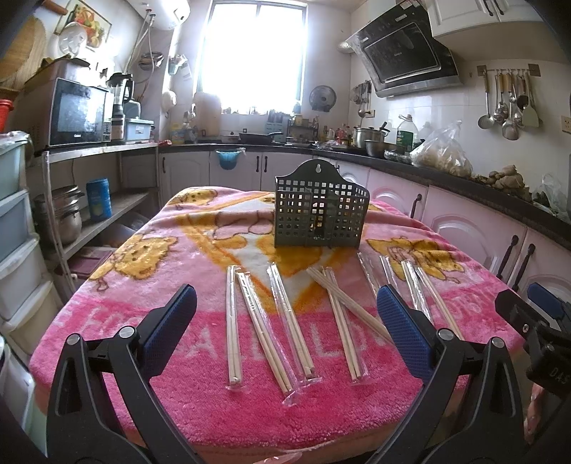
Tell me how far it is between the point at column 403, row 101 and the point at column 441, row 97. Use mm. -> 407 mm.
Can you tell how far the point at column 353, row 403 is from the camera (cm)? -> 13.6 cm.
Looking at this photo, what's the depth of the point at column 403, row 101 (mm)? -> 1312 mm.
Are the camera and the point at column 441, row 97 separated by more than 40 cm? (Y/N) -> Y.
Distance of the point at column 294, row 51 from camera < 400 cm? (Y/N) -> Y.
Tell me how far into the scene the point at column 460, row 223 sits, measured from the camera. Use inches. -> 19.5 in.
